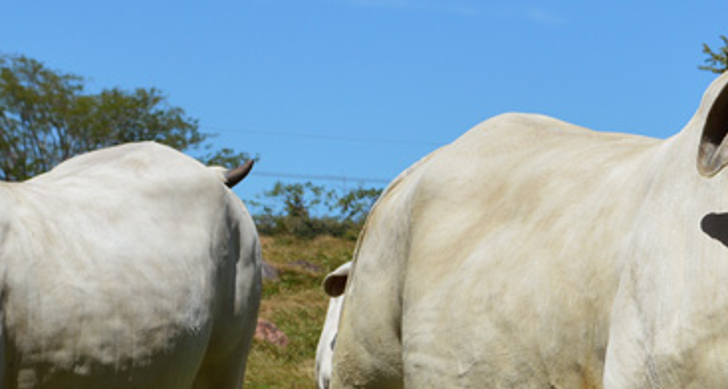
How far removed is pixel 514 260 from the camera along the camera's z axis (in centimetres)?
414

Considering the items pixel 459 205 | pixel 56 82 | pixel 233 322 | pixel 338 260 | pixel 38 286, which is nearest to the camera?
pixel 459 205

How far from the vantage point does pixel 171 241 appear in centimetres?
685

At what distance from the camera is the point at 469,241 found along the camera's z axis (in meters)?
4.41

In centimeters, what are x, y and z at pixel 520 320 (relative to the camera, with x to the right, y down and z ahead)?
(40, 32, 401)

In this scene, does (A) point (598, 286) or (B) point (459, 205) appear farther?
(B) point (459, 205)

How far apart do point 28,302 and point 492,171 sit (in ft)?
7.00

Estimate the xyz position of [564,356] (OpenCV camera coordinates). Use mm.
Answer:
(488, 394, 3869)

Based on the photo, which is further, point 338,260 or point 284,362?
point 338,260

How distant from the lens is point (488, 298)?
4.13 meters

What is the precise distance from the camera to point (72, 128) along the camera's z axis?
43.8 meters

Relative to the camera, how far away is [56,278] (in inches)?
239

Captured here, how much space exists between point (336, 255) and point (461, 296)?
19357 millimetres

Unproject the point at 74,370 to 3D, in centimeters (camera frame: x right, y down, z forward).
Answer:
(-111, 67, 607)

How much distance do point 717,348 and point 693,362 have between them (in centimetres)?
6

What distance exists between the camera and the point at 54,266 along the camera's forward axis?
610cm

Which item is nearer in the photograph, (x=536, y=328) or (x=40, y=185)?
(x=536, y=328)

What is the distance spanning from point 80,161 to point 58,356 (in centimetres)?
168

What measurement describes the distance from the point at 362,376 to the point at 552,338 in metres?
1.03

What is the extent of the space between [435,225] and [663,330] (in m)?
1.20

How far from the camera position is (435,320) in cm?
432

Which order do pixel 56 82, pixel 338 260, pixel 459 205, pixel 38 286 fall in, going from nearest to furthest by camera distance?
pixel 459 205, pixel 38 286, pixel 338 260, pixel 56 82

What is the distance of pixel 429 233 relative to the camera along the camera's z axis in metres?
4.60
